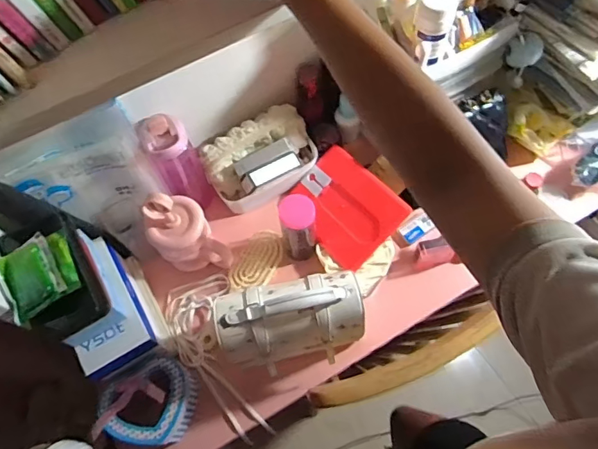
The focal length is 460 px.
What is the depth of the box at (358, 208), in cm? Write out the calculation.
Endpoints: (309, 170), (385, 241)
True span ≈ 18.2 cm
Apparent span = √((385 − 309)² + (241 − 170)²) = 104 px
Depth = focal length × true span ÷ apparent span = 460 × 18.2 ÷ 104 = 80.5 cm
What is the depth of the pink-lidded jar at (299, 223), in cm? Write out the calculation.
Endpoints: (297, 193), (297, 260)
True span ≈ 10.7 cm
Apparent span = 260 − 193 = 67 px
Depth = focal length × true span ÷ apparent span = 460 × 10.7 ÷ 67 = 73.5 cm
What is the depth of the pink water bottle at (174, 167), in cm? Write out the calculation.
Endpoints: (153, 114), (203, 208)
True span ≈ 17.5 cm
Apparent span = √((203 − 153)² + (208 − 114)²) = 106 px
Depth = focal length × true span ÷ apparent span = 460 × 17.5 ÷ 106 = 75.9 cm
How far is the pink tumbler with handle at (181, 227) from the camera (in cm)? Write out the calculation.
Endpoints: (155, 193), (204, 267)
True span ≈ 14.3 cm
Apparent span = √((204 − 155)² + (267 − 193)²) = 89 px
Depth = focal length × true span ÷ apparent span = 460 × 14.3 ÷ 89 = 73.9 cm
